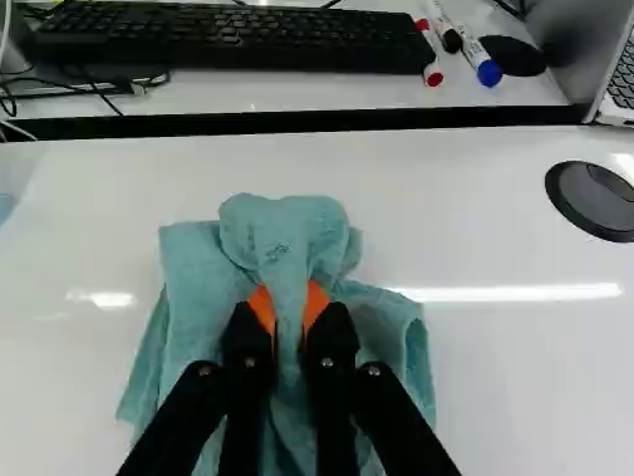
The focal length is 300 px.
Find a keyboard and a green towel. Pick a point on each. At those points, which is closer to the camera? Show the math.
Keyboard: pixel (212, 37), depth ≈ 31.3 cm
Green towel: pixel (281, 244), depth ≈ 15.4 cm
Comparison: 15.4 < 31.3
Closer: green towel
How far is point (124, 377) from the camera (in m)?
0.184
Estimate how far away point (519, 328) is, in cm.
20.3
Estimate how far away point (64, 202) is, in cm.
25.0
